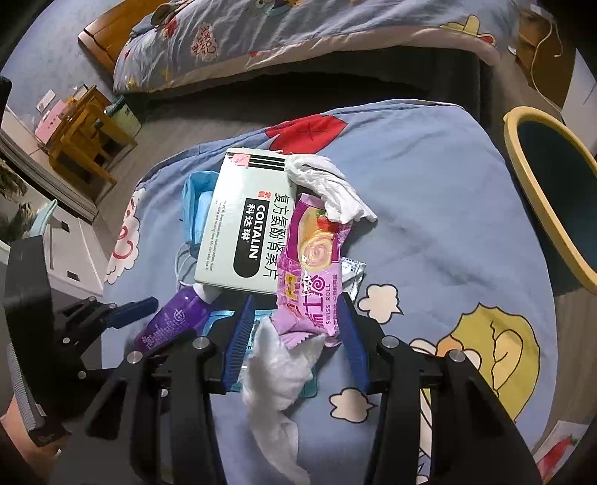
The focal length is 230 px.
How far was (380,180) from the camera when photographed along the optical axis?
192 mm

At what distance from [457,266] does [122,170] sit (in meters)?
1.344

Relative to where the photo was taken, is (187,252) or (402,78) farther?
(402,78)

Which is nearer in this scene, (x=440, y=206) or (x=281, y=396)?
(x=281, y=396)

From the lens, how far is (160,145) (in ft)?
2.748

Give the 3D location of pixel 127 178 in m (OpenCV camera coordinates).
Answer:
(-0.798, -0.313, 0.840)

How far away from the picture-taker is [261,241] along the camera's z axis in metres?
0.174

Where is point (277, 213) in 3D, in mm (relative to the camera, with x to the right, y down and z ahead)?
(-14, -25, 182)

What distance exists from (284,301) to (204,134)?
32.09 inches

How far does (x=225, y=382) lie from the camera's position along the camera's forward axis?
0.200ft

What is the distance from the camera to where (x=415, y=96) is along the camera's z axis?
492mm

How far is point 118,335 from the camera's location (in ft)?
0.666

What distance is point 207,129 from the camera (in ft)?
2.446

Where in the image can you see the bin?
(552, 194)

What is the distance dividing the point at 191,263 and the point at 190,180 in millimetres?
83

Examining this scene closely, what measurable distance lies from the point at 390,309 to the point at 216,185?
17.1cm

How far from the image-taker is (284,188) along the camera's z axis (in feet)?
0.624
